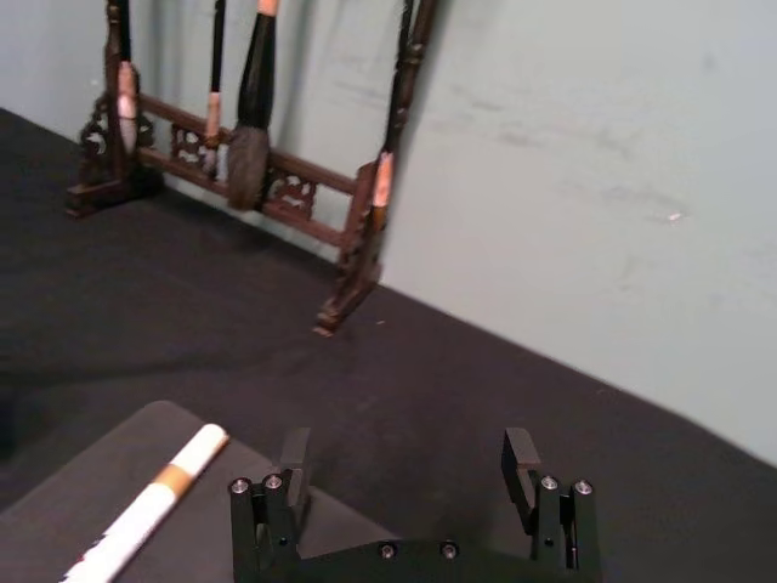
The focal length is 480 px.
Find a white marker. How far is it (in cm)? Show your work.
Pixel: (152, 511)
Opposite edges: (135, 499), (160, 522)
Size in pixels = √((160 - 135)² + (522 - 499)²) = 34 px
True size ≈ 1.6 cm
Distance = focal length × true size / size in pixels = 480 × 1.6 / 34 = 22.6 cm
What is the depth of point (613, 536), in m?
0.276
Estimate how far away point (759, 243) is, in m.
0.310
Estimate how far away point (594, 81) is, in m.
0.310
